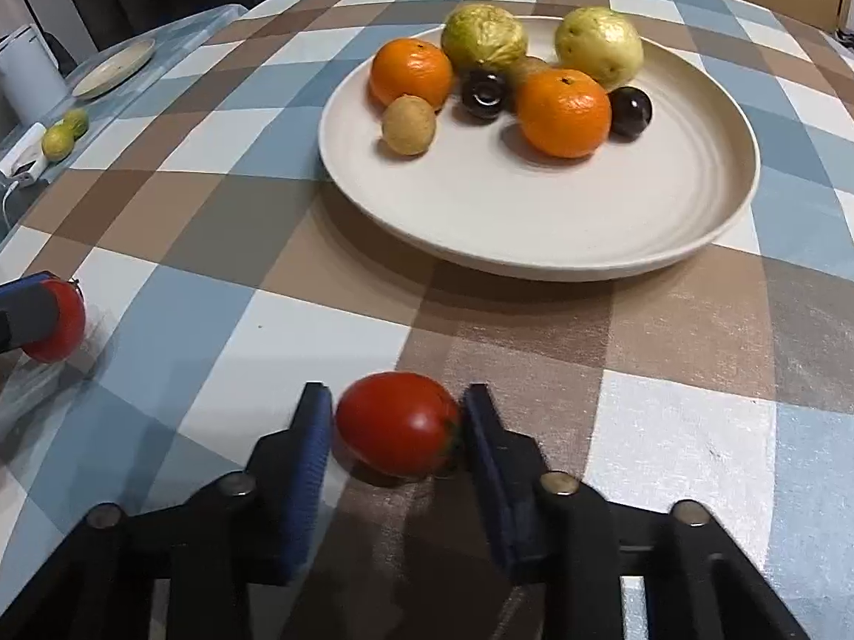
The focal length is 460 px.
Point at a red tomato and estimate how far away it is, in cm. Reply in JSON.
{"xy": [399, 422], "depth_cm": 11.0}
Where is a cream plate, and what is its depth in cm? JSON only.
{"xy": [128, 61], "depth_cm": 72.6}
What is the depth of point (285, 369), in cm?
15.4
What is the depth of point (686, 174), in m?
0.168
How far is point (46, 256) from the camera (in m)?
0.234
